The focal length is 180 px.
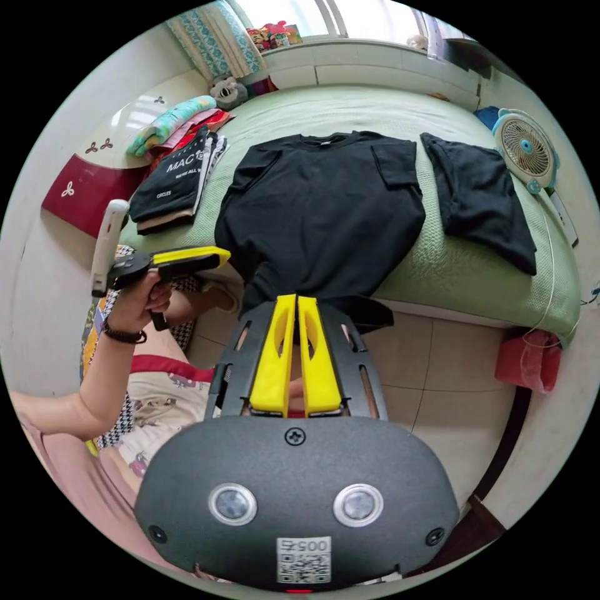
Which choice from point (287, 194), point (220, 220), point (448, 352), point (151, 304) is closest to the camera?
point (151, 304)

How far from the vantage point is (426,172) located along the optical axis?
313mm

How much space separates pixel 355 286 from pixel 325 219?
0.524 ft

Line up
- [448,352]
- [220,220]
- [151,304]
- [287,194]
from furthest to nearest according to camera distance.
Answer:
[448,352]
[220,220]
[287,194]
[151,304]

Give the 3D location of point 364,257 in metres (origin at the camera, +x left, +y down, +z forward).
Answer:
(-0.114, -0.084, 0.300)

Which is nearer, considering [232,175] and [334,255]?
[334,255]

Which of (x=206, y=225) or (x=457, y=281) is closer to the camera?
(x=457, y=281)

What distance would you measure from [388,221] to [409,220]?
45 mm

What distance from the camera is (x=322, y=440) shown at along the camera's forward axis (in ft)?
0.148

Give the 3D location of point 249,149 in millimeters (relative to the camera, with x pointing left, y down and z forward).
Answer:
(197, -592, 497)

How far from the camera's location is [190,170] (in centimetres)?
43.3

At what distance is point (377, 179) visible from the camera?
13.19 inches

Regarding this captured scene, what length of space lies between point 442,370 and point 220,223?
3.690ft

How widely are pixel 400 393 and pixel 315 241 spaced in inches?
32.03

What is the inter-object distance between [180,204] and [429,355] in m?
1.223

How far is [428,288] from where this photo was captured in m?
0.317

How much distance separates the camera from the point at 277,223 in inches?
14.69

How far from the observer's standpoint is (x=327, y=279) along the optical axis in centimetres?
30.4

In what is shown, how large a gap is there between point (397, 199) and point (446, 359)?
2.709ft

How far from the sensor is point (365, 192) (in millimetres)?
332

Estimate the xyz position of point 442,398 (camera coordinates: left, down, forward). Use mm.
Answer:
(-717, 479, 636)

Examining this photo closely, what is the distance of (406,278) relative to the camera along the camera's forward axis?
1.074 ft

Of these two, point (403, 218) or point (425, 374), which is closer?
point (403, 218)
